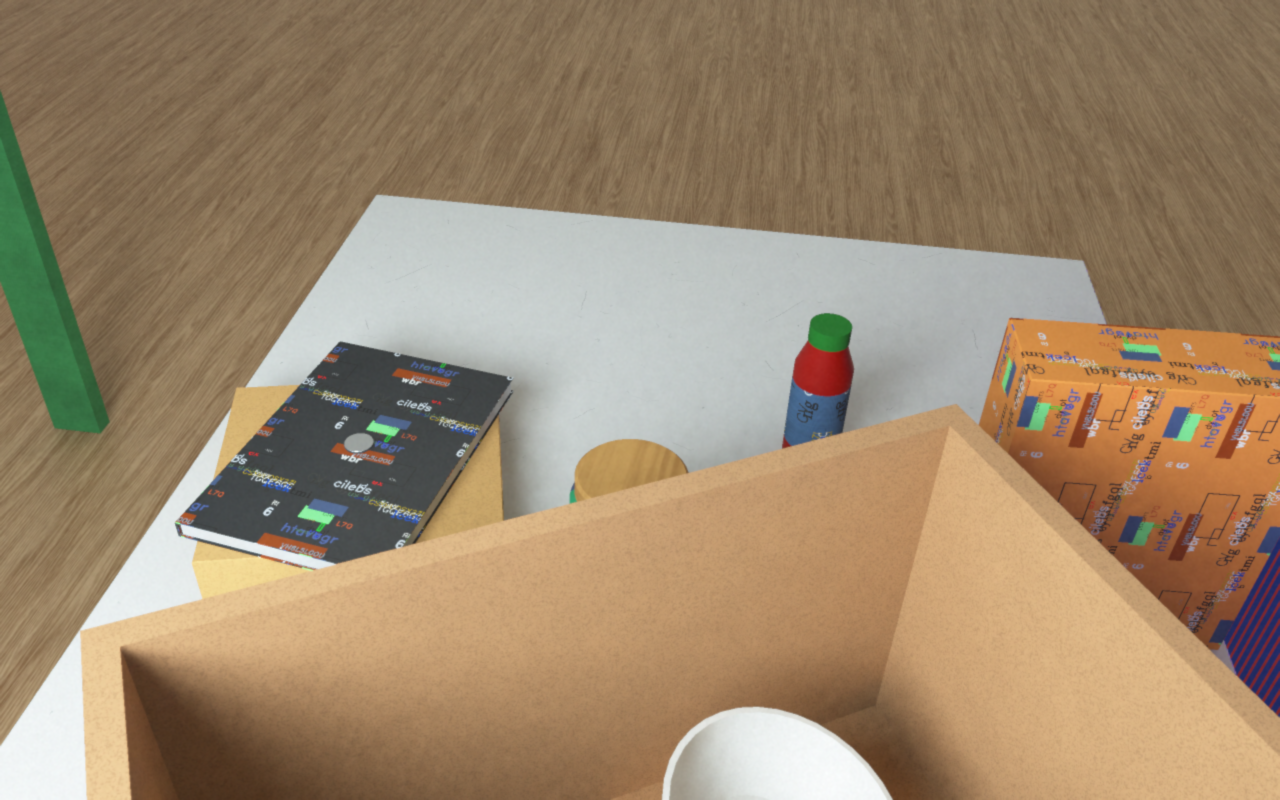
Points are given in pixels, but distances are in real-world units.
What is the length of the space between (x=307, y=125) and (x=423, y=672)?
2516mm

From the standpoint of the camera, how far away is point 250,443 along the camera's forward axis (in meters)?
0.769

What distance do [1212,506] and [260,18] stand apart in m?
3.304

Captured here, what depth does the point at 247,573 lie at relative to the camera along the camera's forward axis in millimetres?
709

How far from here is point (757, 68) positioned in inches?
124.70

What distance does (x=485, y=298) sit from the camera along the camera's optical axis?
1015 mm

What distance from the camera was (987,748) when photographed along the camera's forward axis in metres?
0.567

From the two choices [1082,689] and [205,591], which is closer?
[1082,689]

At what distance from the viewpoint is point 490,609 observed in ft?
1.587

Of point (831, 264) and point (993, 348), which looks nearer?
point (993, 348)

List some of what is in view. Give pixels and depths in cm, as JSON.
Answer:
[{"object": "book", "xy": [337, 489], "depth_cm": 73.6}, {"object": "bottle", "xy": [820, 382], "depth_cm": 79.5}]

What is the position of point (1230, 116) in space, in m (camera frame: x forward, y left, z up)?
(3.014, -1.600, 0.768)

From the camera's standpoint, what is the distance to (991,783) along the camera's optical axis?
22.47 inches

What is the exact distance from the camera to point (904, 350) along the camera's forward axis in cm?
97.3

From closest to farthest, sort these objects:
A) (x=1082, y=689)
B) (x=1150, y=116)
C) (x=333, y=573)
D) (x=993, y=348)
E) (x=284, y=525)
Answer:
(x=333, y=573), (x=1082, y=689), (x=284, y=525), (x=993, y=348), (x=1150, y=116)

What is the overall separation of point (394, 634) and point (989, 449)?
0.931ft

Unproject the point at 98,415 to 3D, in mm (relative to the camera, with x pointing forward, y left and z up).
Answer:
(1791, 872, -25)

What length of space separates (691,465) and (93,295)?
1700 millimetres
